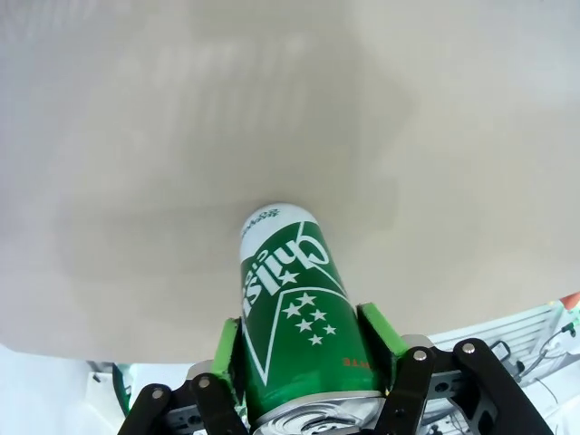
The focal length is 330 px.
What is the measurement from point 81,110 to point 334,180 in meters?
0.146

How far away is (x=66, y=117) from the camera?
143 mm

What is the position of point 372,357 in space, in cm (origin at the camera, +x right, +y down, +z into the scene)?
(3.2, 4.9, 11.0)

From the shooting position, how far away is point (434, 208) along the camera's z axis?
0.204 metres

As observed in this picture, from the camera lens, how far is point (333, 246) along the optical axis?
0.681 feet

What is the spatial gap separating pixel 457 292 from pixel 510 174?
11.0 cm

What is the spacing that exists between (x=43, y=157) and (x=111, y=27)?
0.083 meters

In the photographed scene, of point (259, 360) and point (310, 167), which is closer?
point (259, 360)

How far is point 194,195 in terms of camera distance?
0.177 m

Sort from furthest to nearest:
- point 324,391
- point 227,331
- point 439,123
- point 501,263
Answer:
1. point 501,263
2. point 439,123
3. point 227,331
4. point 324,391

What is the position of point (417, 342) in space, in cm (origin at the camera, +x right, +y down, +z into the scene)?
(4.8, 4.2, 10.7)

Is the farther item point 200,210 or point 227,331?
point 200,210

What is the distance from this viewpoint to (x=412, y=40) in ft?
0.484

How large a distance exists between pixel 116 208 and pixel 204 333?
0.377 feet

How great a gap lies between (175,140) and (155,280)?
3.75 inches

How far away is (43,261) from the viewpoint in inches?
7.23

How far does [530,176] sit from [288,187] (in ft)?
0.620

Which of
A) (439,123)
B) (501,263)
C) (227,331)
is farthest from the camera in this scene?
(501,263)

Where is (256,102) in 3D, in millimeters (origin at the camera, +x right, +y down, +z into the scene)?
(-14, -61, 156)

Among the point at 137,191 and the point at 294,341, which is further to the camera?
the point at 137,191

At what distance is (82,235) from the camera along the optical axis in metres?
0.179

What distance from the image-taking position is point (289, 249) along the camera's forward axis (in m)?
0.145

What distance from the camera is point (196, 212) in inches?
7.20
